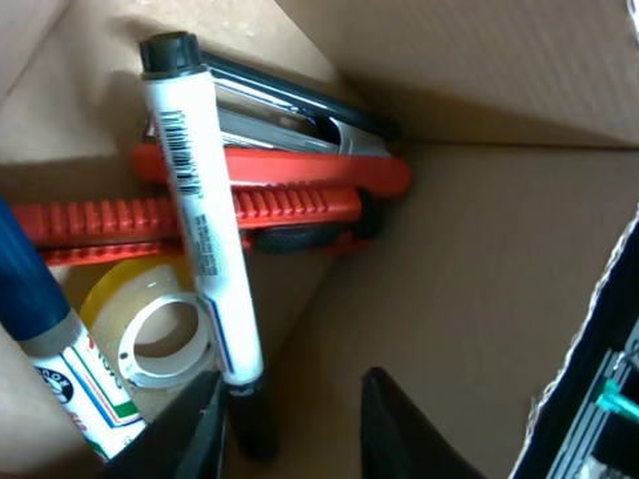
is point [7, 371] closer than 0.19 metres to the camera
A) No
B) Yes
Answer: B
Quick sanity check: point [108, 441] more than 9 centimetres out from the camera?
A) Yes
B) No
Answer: A
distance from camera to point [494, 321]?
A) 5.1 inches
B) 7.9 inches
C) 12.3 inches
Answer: A
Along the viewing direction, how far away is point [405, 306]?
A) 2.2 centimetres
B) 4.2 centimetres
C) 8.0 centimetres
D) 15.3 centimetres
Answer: D
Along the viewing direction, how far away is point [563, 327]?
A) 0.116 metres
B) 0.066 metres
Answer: A
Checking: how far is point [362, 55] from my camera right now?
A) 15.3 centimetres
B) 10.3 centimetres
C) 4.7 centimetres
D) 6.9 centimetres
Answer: A
